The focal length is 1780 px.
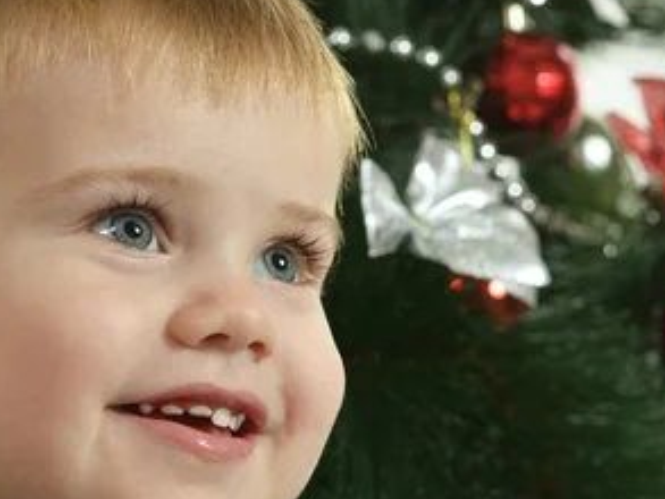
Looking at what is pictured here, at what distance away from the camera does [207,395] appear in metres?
0.61

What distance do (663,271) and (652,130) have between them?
9 cm

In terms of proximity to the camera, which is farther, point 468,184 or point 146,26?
point 468,184

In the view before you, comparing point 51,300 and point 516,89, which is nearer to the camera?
point 51,300

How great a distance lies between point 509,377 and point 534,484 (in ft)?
0.21

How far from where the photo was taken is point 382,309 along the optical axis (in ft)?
2.83

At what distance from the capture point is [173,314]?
607mm

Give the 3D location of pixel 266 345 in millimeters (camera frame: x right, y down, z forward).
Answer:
(-23, 34, 631)

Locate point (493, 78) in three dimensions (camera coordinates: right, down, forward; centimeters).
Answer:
(9, -9, 99)

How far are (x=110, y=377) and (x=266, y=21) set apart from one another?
6.4 inches

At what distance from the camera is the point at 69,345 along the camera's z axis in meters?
0.60

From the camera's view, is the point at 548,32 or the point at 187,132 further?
the point at 548,32

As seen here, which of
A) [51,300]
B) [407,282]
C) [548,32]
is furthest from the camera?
[548,32]

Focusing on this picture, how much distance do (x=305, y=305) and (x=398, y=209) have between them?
19 centimetres

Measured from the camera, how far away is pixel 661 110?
1.08 metres

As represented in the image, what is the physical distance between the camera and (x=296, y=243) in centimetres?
68

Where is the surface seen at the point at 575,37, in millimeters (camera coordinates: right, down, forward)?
(162, -142, 1189)

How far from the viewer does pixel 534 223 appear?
106cm

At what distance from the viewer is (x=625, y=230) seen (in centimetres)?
111

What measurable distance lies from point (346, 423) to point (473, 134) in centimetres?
19

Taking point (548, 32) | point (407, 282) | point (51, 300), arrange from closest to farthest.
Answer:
point (51, 300) < point (407, 282) < point (548, 32)

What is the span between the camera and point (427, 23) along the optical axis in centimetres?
106

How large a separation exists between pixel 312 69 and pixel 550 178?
448mm
